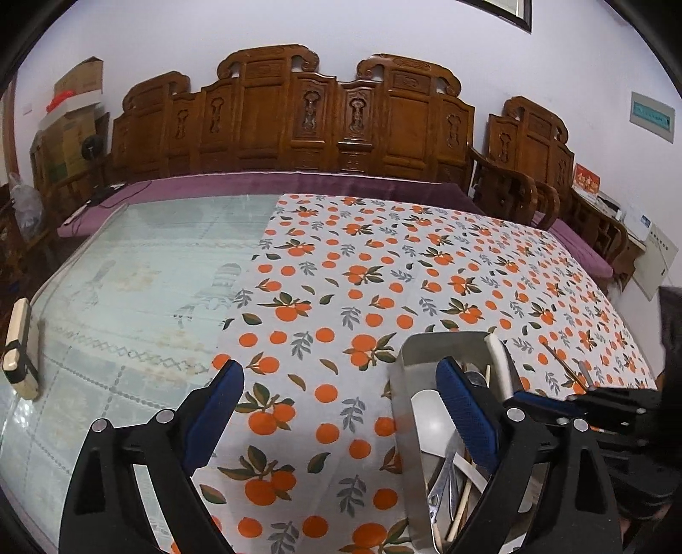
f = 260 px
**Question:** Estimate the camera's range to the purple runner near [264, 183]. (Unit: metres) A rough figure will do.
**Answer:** ~0.96 m

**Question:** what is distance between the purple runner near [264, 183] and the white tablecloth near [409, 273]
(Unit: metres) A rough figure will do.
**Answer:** ~0.81 m

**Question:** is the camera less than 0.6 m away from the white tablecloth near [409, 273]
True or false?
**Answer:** true

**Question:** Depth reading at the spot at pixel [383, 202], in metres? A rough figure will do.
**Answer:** ~0.61 m

